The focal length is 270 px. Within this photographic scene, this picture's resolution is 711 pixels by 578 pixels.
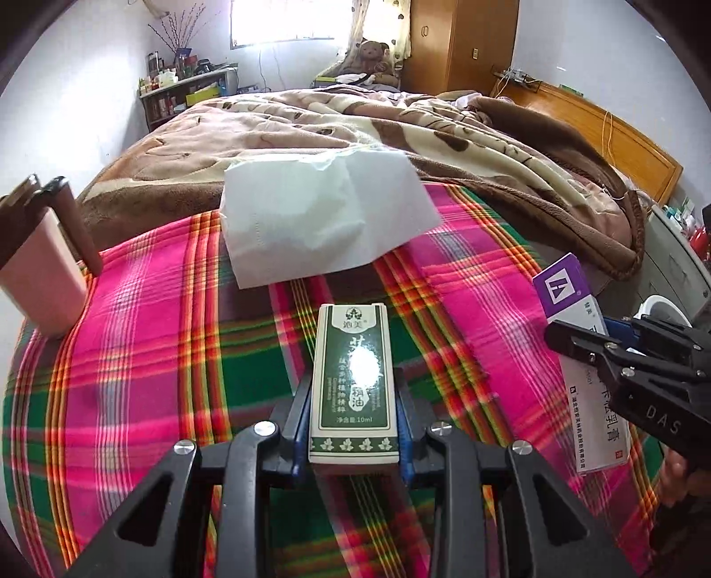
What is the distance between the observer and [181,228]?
208 mm

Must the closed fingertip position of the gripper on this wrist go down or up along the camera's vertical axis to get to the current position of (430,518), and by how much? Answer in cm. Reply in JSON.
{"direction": "down", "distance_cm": 6.5}

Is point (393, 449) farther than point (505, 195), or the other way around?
point (505, 195)

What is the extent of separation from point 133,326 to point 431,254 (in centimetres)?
22.9

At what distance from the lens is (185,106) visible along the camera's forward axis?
131.8 cm

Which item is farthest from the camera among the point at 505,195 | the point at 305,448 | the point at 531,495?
the point at 505,195

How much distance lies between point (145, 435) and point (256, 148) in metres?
0.55

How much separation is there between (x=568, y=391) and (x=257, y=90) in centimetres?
256.0

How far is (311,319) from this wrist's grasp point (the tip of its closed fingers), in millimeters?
48

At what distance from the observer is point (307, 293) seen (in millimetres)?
175

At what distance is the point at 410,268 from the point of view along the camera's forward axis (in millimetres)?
193

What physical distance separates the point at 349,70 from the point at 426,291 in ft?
7.66

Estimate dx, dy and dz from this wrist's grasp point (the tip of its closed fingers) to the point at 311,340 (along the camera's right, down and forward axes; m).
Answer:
(-0.022, -0.016, 0.023)

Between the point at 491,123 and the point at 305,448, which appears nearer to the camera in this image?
the point at 305,448

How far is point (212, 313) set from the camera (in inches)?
6.30

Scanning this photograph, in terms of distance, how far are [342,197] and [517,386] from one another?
0.16 meters

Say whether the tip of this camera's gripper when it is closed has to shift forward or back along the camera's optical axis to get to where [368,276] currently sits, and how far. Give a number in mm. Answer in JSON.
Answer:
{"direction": "forward", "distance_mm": 56}

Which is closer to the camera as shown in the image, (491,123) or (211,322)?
(211,322)

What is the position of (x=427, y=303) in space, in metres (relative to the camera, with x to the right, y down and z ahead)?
(0.050, -0.002, 0.175)

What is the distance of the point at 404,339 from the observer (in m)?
0.16

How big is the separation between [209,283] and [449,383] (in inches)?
6.66

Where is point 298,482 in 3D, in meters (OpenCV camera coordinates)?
(-0.015, 0.049, 0.063)

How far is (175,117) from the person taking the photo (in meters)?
0.71

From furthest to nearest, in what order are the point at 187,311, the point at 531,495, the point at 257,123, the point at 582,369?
the point at 257,123 > the point at 187,311 > the point at 582,369 > the point at 531,495

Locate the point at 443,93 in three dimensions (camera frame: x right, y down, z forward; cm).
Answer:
(60.9, -140.4, 132.2)

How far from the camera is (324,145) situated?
18.88 inches

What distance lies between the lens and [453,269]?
197 millimetres
